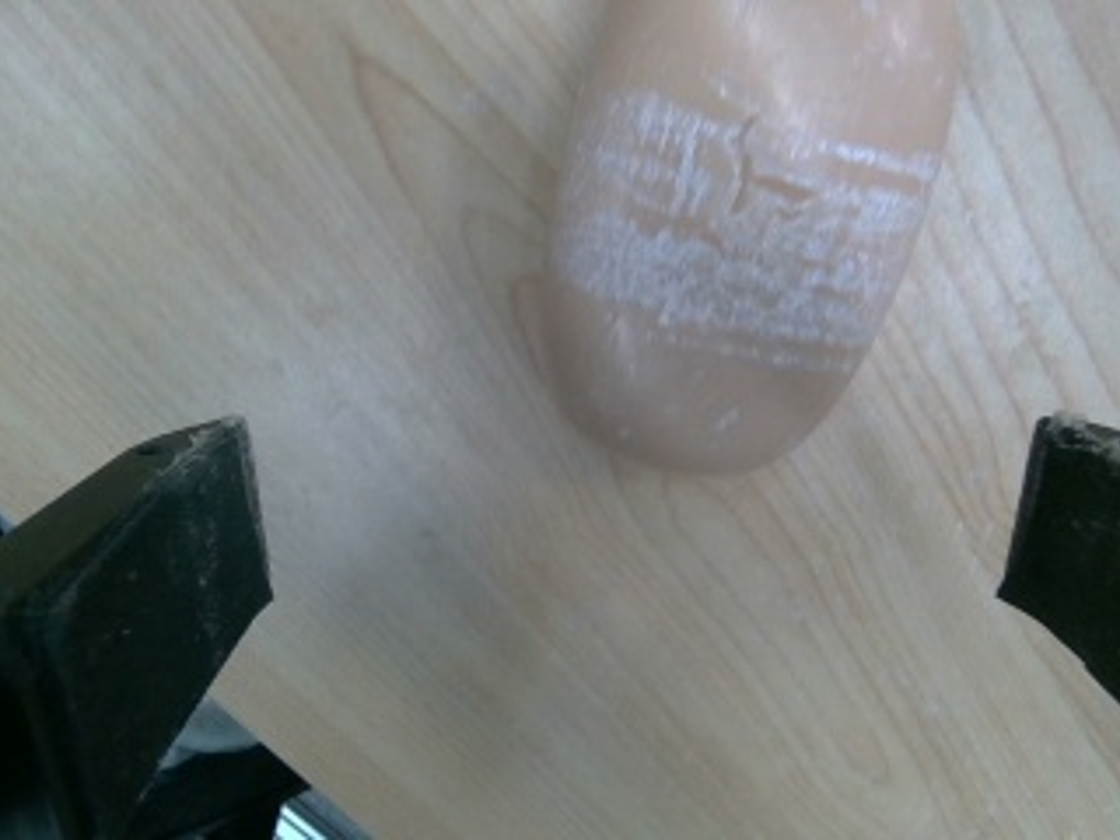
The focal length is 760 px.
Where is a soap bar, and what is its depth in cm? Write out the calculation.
Position in the image: (750, 225)
Edge pixels: (565, 172), (908, 258)
Apparent span = √((908 - 565)² + (258 - 172)²) = 354 px
Actual span ≈ 5.5 cm
Depth = focal length × actual span / apparent span = 760 × 5.5 / 354 = 11.8 cm
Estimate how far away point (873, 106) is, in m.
0.108
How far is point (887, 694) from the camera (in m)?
0.179
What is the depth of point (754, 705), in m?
0.182
